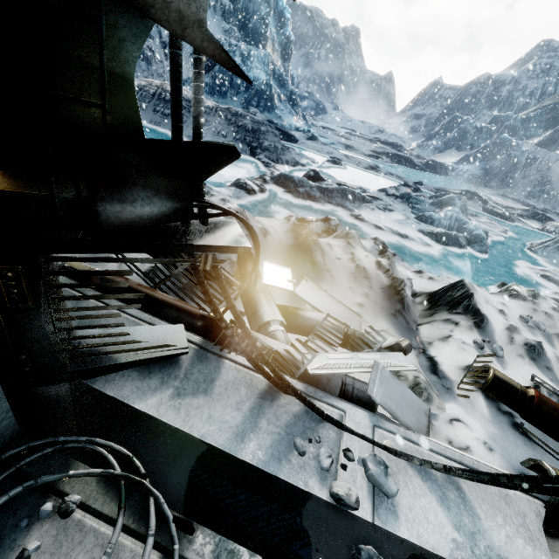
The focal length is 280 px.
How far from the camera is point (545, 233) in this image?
18.4 m

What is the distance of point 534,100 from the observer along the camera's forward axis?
237ft

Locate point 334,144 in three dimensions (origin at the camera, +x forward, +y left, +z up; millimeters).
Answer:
(26703, -5299, 12893)

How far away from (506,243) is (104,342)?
16811mm

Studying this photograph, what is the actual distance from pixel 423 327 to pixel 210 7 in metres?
42.0

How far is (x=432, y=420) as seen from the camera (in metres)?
2.29

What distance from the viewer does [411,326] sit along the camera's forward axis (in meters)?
3.71

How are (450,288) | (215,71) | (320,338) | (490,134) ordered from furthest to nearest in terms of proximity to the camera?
(490,134) > (215,71) > (450,288) > (320,338)

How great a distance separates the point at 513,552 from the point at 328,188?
32.6ft

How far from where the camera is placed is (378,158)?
89.1 ft

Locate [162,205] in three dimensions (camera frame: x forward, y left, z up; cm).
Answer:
(113, 47, 30)

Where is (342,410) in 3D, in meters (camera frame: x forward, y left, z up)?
(1.81, -0.41, -0.85)

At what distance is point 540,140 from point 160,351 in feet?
172

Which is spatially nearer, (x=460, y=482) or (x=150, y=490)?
(x=150, y=490)

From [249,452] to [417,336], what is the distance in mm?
2830

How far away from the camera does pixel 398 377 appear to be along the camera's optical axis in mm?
2572

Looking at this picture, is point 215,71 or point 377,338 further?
point 215,71

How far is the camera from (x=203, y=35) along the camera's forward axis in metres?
0.96

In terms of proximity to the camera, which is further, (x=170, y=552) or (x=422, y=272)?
(x=422, y=272)

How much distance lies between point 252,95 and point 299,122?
5.32 metres

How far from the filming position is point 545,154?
35.0 meters

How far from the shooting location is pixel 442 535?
4.54ft

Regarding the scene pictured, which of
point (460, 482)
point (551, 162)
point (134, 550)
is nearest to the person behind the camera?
point (134, 550)
